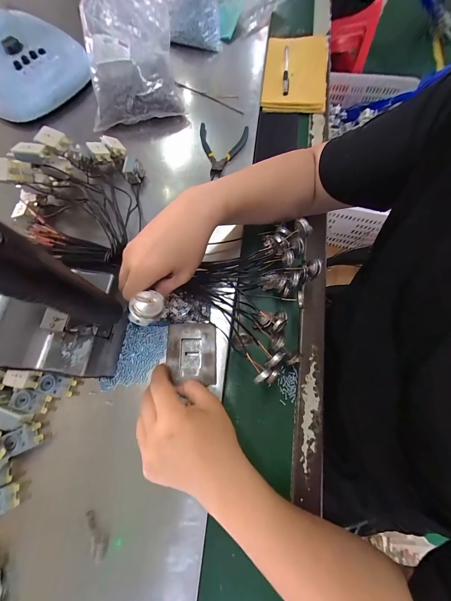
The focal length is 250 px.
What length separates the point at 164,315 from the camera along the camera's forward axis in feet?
1.166

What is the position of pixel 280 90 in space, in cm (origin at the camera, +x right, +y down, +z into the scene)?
(12.7, -48.2, 56.3)

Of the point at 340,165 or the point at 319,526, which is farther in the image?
the point at 340,165

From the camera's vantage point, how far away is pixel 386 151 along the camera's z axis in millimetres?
268

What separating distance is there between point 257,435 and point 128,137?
1.892 feet

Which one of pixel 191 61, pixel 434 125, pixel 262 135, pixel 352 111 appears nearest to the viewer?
pixel 434 125

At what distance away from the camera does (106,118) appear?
1.504ft

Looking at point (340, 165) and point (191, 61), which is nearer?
point (340, 165)

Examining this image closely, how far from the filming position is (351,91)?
1.298m

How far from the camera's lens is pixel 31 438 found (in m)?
0.311

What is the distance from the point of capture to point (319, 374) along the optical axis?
1.149ft

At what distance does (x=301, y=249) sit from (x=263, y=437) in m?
0.264

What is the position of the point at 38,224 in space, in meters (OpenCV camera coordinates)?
(-0.292, -0.118, 0.382)

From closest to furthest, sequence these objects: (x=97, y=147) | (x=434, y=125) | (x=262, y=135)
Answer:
1. (x=434, y=125)
2. (x=97, y=147)
3. (x=262, y=135)

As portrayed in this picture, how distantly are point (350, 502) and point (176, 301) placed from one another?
40.3 centimetres

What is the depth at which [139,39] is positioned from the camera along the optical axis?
46.1cm

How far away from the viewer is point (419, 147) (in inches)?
9.73

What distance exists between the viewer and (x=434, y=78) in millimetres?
1119

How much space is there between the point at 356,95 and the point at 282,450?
1.751 meters

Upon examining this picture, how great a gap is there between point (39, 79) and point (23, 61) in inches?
1.15

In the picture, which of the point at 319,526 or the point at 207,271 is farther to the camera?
the point at 207,271

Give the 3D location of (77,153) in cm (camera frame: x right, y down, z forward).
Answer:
(-24.2, -24.0, 39.9)

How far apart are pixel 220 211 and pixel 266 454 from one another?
0.318 m
